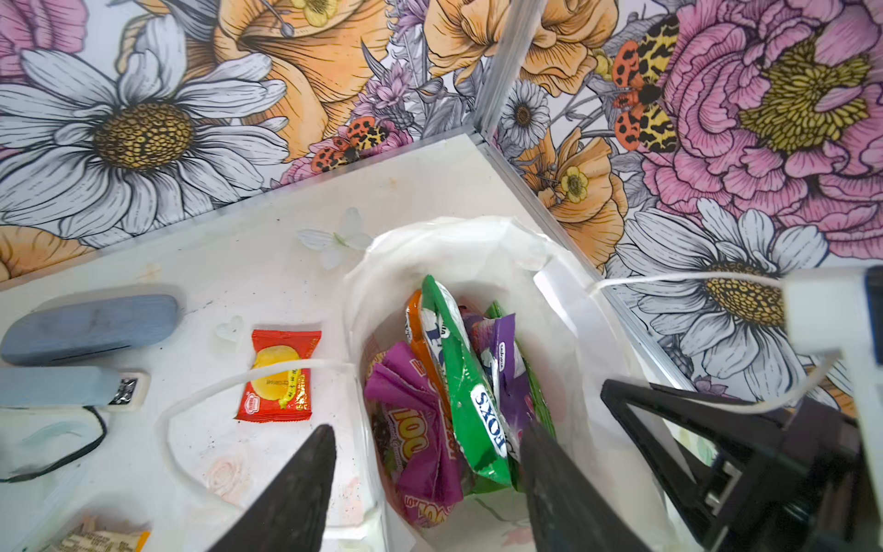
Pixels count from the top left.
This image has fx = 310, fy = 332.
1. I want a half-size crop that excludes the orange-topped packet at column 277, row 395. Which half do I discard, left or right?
Left.
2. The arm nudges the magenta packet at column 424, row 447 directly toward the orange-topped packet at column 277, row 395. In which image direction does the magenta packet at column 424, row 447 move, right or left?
Left.
